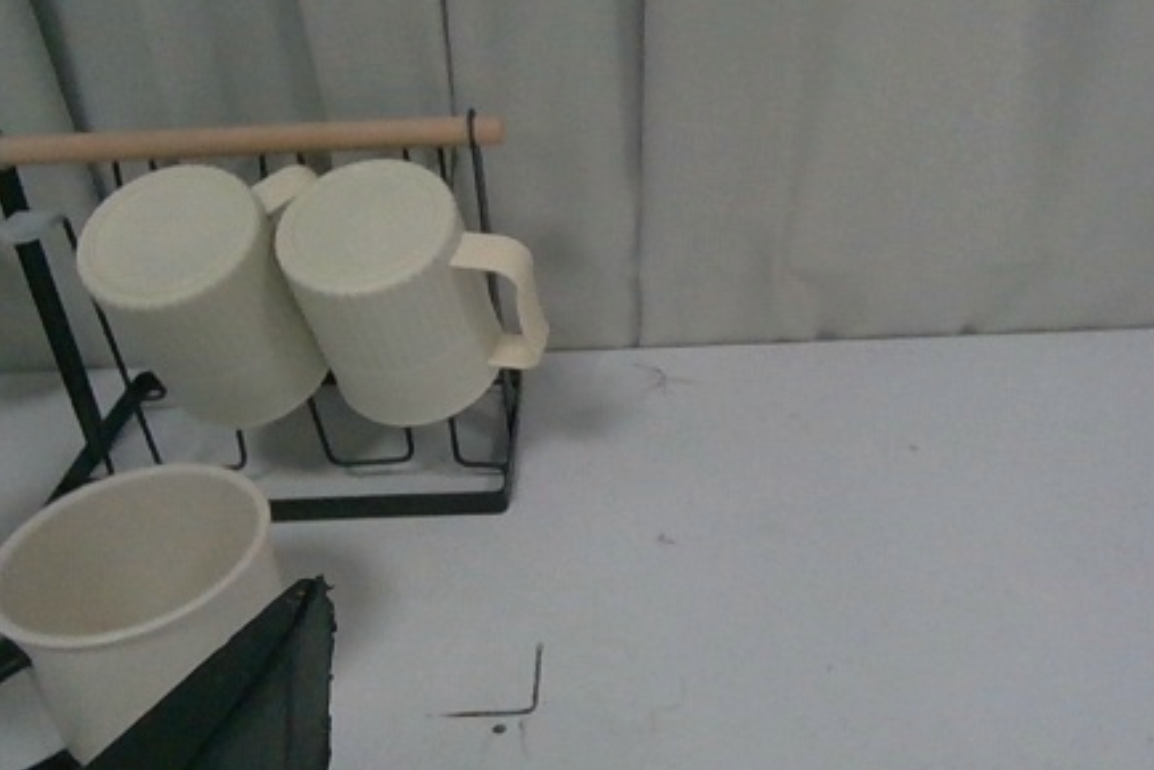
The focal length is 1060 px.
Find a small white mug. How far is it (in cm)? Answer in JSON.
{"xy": [383, 266], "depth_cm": 42.0}
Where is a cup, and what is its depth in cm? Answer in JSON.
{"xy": [141, 572], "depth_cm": 41.7}
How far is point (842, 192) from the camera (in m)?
0.581
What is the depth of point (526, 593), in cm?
47.3
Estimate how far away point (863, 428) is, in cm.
57.6
